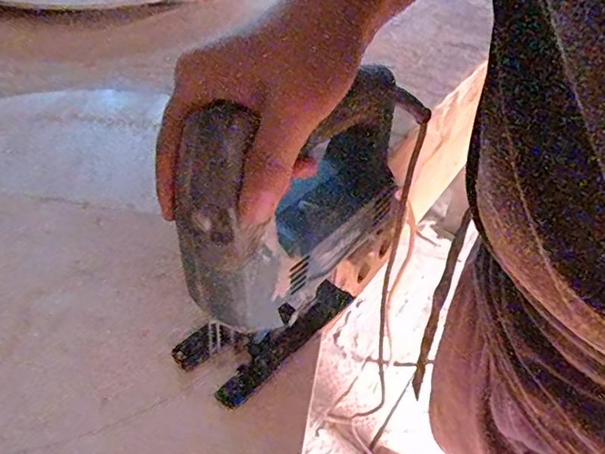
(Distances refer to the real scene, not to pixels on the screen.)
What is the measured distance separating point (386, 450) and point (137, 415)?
93.6 centimetres

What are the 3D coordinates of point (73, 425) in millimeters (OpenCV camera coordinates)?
(-151, 131, 349)

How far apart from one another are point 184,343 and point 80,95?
42.3 cm

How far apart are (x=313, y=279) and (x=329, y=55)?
0.511 feet

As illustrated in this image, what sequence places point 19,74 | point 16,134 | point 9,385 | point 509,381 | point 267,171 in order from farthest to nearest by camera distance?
point 19,74
point 16,134
point 509,381
point 9,385
point 267,171

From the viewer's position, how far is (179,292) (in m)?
0.432

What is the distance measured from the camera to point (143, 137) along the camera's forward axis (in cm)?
60.0

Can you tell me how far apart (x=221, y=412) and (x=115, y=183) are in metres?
0.281

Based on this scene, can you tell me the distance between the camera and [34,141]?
579 millimetres

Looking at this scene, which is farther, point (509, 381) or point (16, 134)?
point (16, 134)

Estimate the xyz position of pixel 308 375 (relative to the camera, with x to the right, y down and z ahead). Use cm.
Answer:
(0.4, 10.8, 37.8)

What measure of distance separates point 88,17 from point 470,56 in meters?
0.627

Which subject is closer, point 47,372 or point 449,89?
point 47,372

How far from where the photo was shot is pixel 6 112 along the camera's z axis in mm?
631

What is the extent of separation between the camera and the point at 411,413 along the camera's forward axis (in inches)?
47.27

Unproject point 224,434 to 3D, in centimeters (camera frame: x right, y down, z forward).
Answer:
(-5.1, 13.7, 34.6)

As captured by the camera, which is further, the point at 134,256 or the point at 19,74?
the point at 19,74

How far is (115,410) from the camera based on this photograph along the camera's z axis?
0.359m

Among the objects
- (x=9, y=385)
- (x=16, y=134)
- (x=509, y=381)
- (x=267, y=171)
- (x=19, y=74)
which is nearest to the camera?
(x=267, y=171)

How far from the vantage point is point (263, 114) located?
26.9 cm

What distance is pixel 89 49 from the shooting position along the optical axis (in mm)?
829

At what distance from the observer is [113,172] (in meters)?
0.550

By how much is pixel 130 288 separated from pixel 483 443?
0.422 meters
